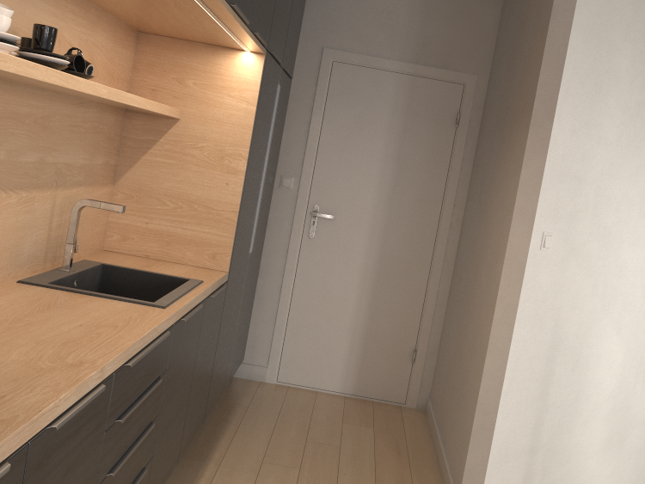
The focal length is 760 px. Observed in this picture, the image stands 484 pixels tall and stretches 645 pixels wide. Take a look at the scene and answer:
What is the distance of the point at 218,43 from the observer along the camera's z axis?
342 centimetres

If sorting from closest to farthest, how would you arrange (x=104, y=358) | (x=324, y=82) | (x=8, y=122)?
1. (x=104, y=358)
2. (x=8, y=122)
3. (x=324, y=82)

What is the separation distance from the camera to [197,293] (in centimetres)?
299

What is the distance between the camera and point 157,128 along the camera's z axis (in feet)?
11.7

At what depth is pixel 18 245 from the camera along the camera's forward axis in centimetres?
270

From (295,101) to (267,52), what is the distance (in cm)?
121

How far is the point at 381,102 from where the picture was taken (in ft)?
15.4

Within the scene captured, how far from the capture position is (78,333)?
7.10ft

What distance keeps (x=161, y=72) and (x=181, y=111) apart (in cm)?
20

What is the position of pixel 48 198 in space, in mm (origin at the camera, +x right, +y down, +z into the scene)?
(-1013, -164, 2880)

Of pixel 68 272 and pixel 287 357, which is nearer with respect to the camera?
pixel 68 272

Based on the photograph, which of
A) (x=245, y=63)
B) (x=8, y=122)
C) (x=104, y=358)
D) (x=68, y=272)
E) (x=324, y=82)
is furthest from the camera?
(x=324, y=82)

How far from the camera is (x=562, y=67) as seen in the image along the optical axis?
307 cm

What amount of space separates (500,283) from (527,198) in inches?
15.0

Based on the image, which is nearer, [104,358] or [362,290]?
[104,358]

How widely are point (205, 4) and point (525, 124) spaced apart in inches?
59.8

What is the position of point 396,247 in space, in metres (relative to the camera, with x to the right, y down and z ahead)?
(0.47, 0.03, 4.77)

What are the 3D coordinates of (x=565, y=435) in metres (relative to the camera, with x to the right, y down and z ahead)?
(1.17, 0.93, 3.66)

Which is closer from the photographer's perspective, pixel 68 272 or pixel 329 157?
pixel 68 272

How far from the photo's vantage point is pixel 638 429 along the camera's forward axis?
423 centimetres

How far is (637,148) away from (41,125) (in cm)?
267

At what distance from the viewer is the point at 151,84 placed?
3.54 meters

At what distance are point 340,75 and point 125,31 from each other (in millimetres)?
1661
